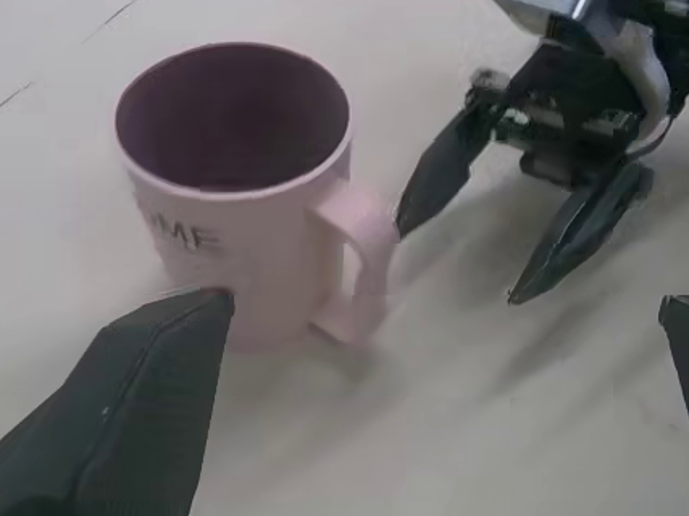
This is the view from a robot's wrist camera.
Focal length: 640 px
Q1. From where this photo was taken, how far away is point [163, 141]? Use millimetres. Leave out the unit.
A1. 240

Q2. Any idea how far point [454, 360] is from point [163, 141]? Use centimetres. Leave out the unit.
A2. 14.4

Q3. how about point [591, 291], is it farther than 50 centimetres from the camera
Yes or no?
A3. no

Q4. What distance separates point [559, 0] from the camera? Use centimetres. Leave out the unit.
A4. 21.9

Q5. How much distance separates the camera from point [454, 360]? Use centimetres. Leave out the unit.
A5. 26.7

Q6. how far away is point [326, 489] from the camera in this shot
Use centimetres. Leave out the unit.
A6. 23.6

